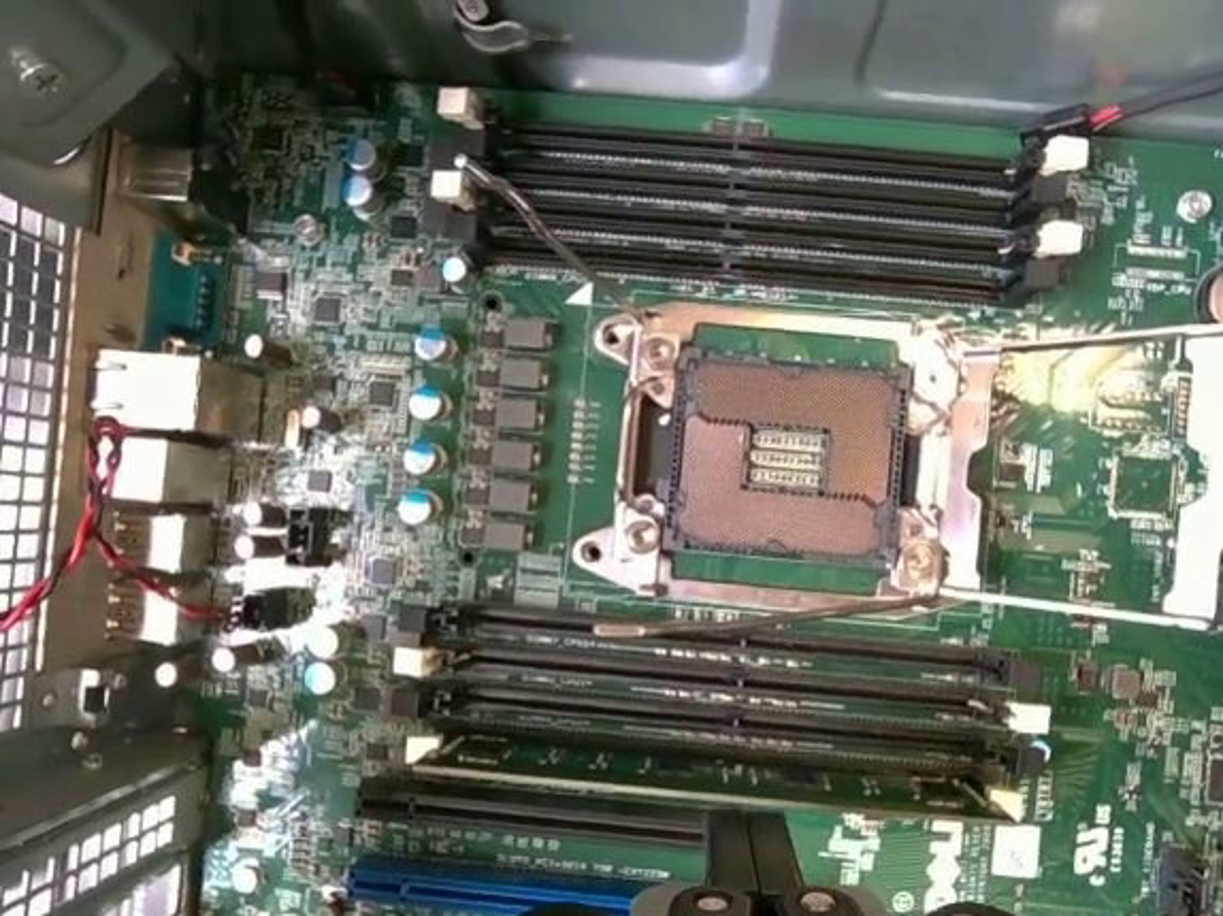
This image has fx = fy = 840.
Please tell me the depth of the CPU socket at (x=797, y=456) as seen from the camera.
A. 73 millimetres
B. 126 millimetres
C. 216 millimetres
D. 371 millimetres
C
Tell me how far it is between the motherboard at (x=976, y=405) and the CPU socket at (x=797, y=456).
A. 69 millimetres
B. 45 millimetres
B
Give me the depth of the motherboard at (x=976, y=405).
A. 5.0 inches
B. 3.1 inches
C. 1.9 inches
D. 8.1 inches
D
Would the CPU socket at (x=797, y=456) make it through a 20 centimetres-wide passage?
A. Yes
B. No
A
